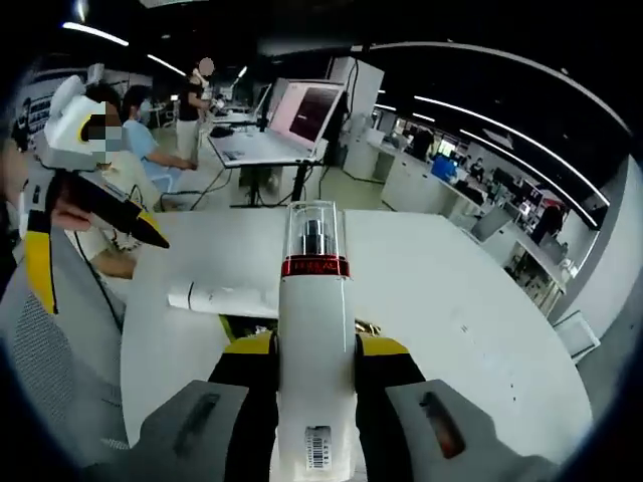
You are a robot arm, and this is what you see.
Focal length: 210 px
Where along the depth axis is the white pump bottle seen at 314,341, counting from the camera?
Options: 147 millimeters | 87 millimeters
87 millimeters

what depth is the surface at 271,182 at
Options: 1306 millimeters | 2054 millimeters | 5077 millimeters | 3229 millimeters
2054 millimeters

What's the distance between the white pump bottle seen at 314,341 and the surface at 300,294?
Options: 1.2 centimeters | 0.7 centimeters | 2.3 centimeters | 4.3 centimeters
2.3 centimeters

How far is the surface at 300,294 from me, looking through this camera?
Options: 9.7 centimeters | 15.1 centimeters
9.7 centimeters

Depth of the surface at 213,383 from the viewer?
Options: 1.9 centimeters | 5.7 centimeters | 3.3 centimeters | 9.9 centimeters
5.7 centimeters

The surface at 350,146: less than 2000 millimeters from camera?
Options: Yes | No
No

